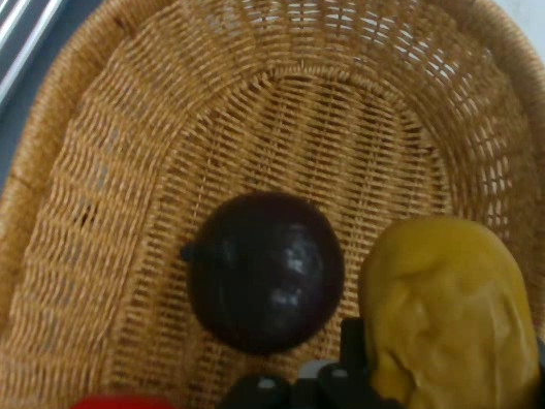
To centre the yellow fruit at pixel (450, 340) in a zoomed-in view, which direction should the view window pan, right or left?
right
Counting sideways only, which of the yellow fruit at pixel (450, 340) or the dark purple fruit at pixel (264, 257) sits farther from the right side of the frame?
the dark purple fruit
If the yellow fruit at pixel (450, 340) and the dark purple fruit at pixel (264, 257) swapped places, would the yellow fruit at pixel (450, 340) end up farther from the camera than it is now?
yes
